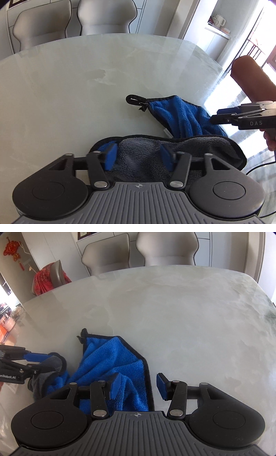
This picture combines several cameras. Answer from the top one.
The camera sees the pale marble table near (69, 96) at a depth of 21.9 cm.
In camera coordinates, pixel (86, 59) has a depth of 29.2 cm.
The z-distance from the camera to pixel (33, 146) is 15.1 cm.
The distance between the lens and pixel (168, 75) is 32.5 cm.
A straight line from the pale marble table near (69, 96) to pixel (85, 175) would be 14.9 cm long.
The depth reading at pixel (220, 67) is 49.0 cm.
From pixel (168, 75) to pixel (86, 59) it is 22.1 cm.
